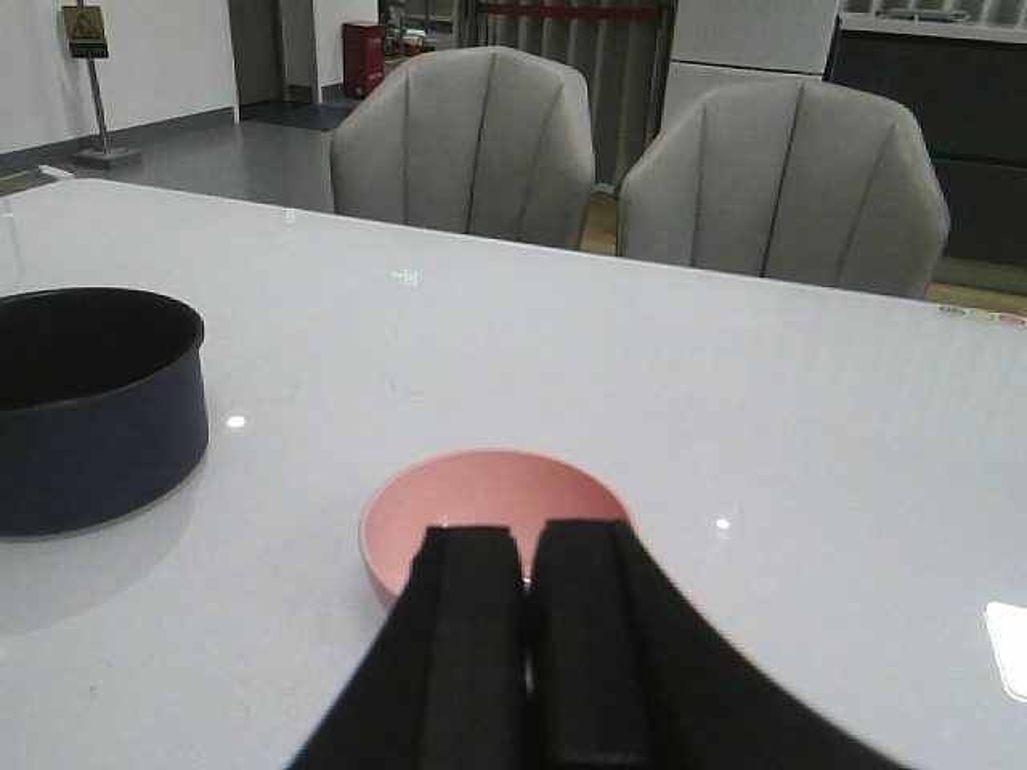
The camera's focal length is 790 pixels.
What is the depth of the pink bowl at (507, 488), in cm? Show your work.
True size: about 13.0 cm
Opposite edges: (361, 540), (607, 489)
Size in pixels = sqrt((607 - 361)^2 + (540 - 489)^2) = 251 px
Distance = focal length * true size / size in pixels = 790 * 13.0 / 251 = 40.9 cm
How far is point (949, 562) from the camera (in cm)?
47.4
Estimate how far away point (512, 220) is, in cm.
141.6
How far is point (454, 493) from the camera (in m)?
0.44
